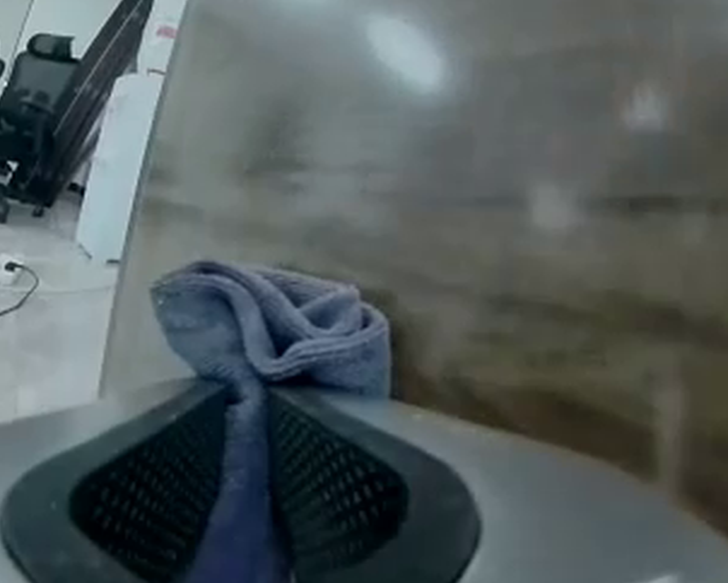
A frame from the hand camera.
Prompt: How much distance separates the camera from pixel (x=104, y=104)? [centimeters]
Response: about 168.2 cm

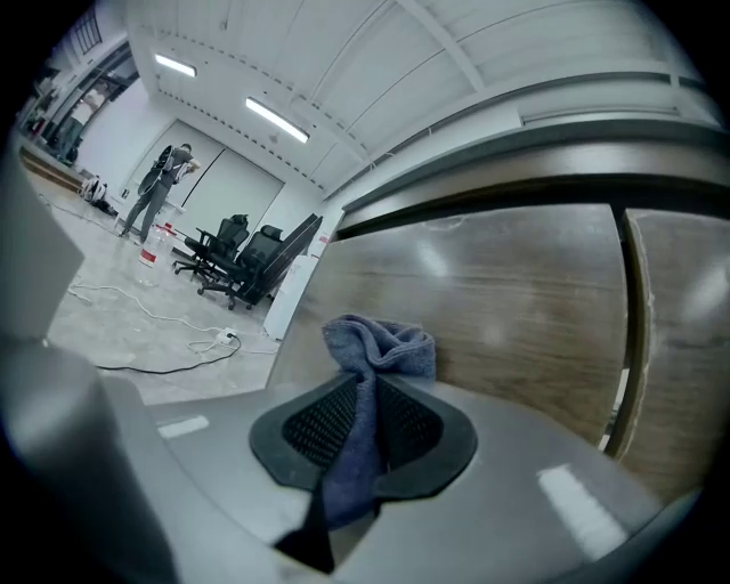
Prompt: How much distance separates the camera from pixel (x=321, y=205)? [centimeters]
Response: about 354.6 cm

